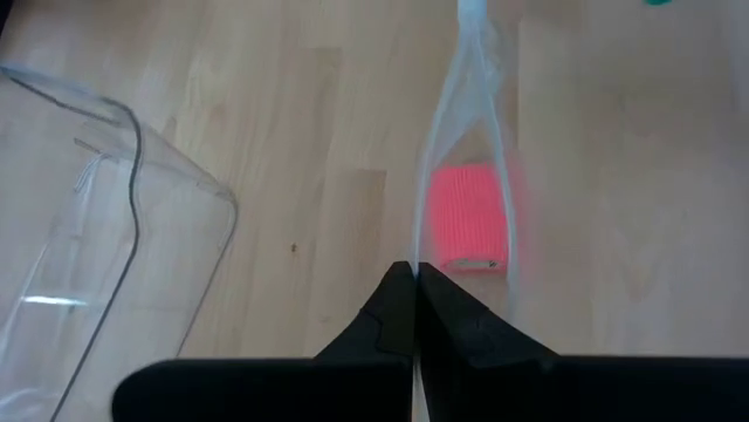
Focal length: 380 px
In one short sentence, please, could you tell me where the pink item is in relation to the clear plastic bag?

The pink item is inside the clear plastic bag.

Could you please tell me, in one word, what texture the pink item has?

Ribbed

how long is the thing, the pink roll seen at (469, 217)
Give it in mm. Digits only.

71

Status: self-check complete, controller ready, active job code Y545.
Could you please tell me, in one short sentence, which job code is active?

The active job code is Y545.

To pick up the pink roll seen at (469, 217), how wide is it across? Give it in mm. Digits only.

49

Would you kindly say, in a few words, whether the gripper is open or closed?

It is closed

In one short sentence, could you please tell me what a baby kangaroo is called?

A baby kangaroo is called a joey.

